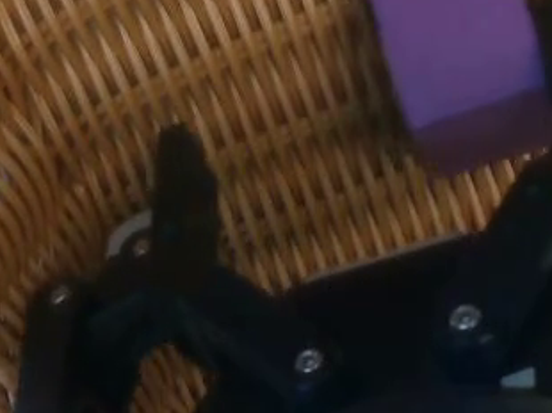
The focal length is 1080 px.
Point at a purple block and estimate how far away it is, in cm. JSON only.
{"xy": [458, 41], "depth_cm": 23.1}
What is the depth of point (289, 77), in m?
0.27
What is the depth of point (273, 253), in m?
0.30
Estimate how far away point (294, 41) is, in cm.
26.7
